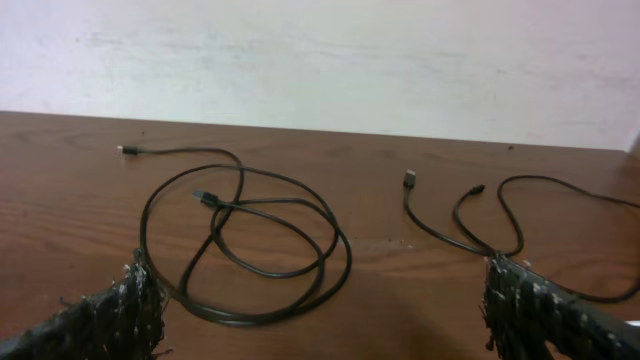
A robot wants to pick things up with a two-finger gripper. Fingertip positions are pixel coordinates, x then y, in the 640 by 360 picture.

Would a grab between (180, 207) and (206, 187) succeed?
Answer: No

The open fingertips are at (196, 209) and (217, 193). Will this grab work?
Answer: Yes

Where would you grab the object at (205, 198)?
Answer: [[200, 211], [218, 192]]

